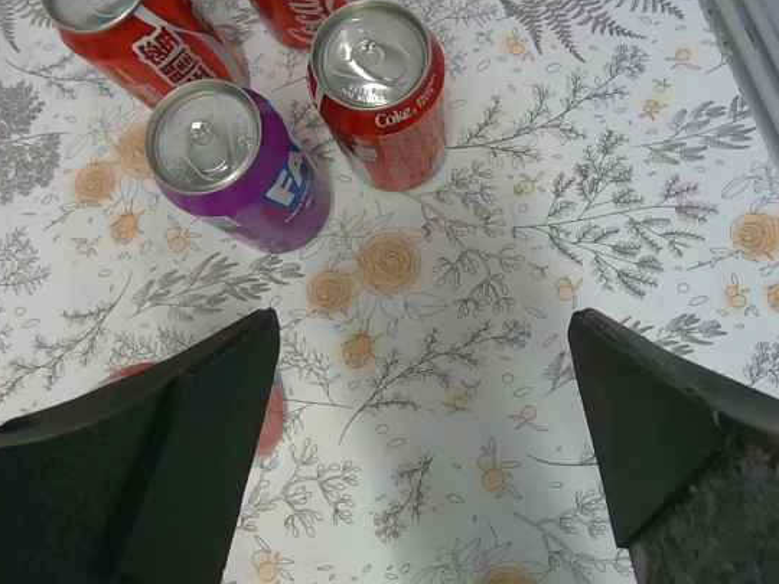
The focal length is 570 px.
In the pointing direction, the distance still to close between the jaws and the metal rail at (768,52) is 24.5 centimetres.
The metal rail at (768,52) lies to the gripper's right.
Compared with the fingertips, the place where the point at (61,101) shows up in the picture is higher.
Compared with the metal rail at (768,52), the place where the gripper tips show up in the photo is lower.
